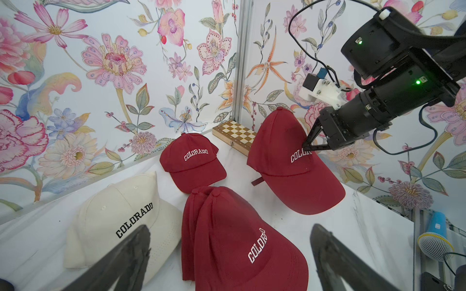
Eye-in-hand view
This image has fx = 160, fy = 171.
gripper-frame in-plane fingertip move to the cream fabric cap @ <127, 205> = 8 inches to the left; 7 inches down
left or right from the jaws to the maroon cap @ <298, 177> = right
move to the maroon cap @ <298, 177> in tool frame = 6 inches to the right; 5 inches down; 8 inches forward
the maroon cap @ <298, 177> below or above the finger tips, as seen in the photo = above
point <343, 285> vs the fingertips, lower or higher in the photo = lower
